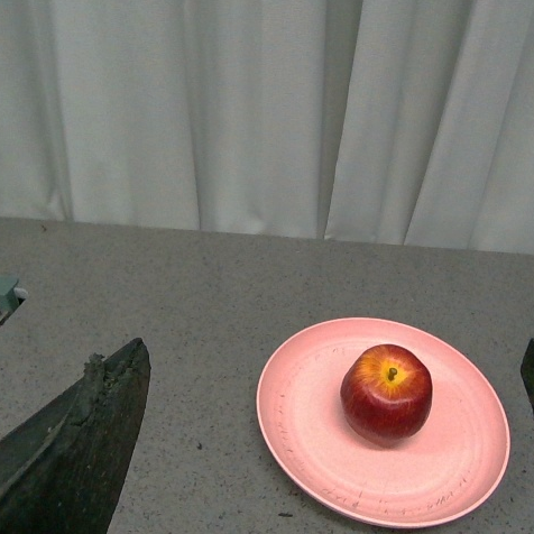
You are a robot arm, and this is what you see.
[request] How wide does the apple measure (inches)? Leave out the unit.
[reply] 2.9
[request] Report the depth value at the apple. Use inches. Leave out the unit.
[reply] 14.6
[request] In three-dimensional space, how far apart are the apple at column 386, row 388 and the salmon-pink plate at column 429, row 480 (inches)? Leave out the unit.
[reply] 3.4
